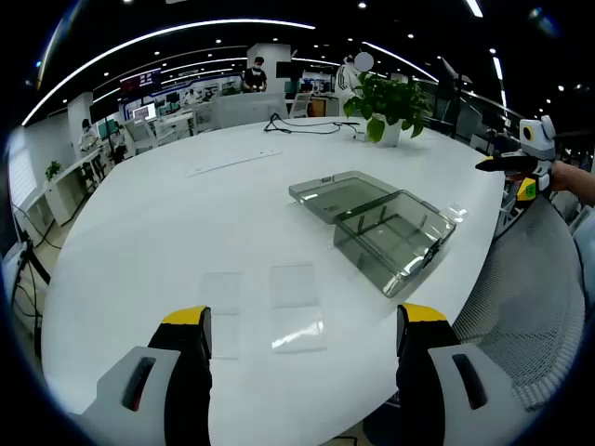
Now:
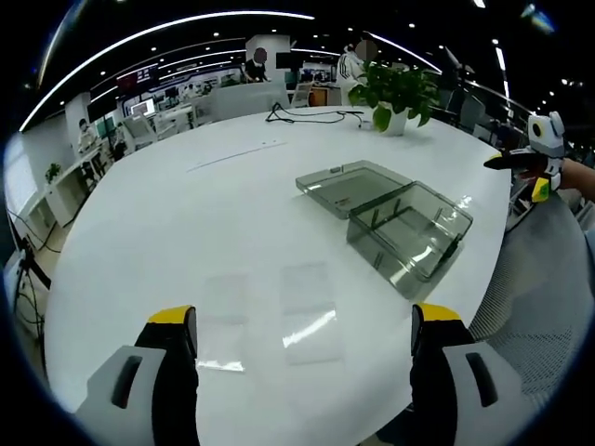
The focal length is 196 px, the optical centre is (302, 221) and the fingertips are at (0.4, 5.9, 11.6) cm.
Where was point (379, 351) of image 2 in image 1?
[362, 347]
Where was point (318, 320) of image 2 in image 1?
[304, 314]
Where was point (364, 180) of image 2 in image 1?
[354, 189]
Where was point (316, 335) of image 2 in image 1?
[303, 328]
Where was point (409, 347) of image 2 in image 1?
[394, 347]
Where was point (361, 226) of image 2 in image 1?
[346, 231]
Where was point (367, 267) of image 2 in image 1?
[352, 268]
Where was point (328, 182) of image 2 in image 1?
[320, 190]
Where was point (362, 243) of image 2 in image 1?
[347, 247]
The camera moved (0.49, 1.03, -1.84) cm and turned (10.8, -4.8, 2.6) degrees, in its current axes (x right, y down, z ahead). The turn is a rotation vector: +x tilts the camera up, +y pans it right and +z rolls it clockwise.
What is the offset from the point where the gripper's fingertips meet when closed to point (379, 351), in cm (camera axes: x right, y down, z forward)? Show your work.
In image 1: (362, 347)
Lens distortion: too large to triangulate
Depth by eye ≈ 13.8 cm
Right of the camera ≈ 7.0 cm
Down from the camera ≈ 11.7 cm
From the fingertips = (right, down, depth) - fingertips = (7.0, 11.7, 13.8) - (0.4, 5.9, 11.6) = (6.6, 5.8, 2.2) cm
If I closed now, would that point be between the fingertips? no
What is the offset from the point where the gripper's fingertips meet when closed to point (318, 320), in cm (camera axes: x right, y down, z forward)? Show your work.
In image 1: (304, 314)
Lens distortion: too large to triangulate
Depth by eye ≈ 16.7 cm
Right of the camera ≈ 1.5 cm
Down from the camera ≈ 9.2 cm
From the fingertips = (right, down, depth) - fingertips = (1.5, 9.2, 16.7) - (0.4, 5.9, 11.6) = (1.1, 3.3, 5.1) cm
If I closed now, would that point be between the fingertips? no
